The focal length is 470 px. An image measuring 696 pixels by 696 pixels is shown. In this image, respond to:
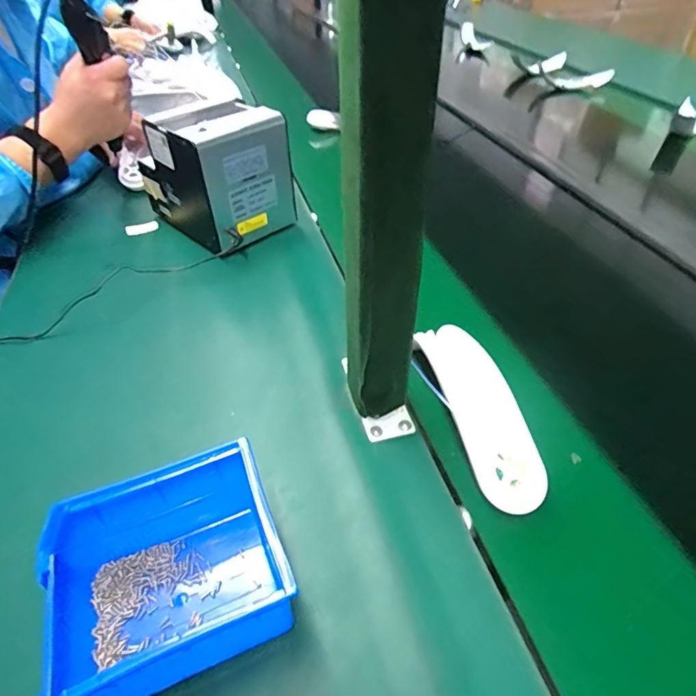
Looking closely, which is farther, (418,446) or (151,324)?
(151,324)

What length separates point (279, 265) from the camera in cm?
58.2

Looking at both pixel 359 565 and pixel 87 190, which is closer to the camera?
pixel 359 565

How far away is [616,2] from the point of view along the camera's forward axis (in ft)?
6.684

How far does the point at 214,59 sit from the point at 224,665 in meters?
1.333

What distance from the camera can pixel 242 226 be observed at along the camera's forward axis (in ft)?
1.920

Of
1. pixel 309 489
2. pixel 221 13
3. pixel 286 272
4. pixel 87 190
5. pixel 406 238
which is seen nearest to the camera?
pixel 406 238

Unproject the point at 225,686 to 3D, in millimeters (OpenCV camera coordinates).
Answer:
(-70, 194, 269)

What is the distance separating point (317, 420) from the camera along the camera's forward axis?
1.351 ft

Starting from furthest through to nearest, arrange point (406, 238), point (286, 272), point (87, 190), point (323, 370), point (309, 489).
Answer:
point (87, 190) > point (286, 272) > point (323, 370) > point (309, 489) > point (406, 238)

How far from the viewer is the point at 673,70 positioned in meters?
1.871

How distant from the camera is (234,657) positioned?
27.8 cm

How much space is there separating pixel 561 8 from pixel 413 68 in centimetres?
240.9

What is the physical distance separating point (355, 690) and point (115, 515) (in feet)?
0.574

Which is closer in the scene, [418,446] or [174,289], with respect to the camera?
[418,446]

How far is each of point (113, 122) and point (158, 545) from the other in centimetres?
56.8

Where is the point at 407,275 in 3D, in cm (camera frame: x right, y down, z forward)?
(4.0, -4.9, 31.9)

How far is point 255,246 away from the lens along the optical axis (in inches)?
23.99

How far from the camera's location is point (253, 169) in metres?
0.559

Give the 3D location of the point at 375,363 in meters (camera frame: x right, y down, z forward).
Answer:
(0.021, 0.012, 0.358)

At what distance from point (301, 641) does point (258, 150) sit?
1.618 feet

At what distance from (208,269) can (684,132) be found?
2.858 feet

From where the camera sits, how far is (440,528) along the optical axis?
0.332 m
